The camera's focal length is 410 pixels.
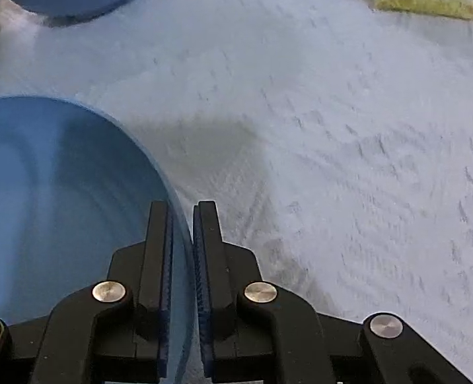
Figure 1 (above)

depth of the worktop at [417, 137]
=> 16.4 cm.
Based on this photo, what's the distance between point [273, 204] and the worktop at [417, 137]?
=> 7.0 cm.
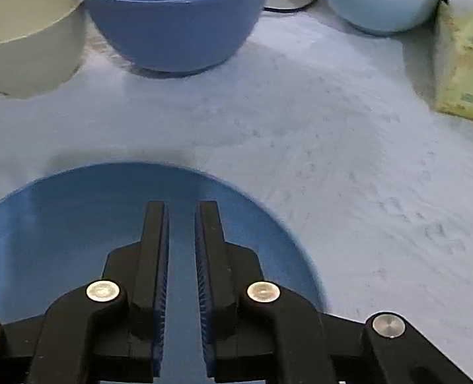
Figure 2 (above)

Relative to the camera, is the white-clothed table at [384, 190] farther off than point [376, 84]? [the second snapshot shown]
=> No.
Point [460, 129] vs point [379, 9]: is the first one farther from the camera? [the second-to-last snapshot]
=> No.
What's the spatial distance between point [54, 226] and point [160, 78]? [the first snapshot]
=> 9.9 cm.
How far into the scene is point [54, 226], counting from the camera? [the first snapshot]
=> 16.4 cm.
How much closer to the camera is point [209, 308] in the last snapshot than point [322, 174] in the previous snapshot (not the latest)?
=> 8.1 cm.
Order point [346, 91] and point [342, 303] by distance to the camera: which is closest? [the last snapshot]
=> Point [342, 303].
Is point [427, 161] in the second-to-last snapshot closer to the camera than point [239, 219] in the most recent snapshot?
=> Yes.
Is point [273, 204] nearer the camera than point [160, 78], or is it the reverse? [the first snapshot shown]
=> Point [273, 204].
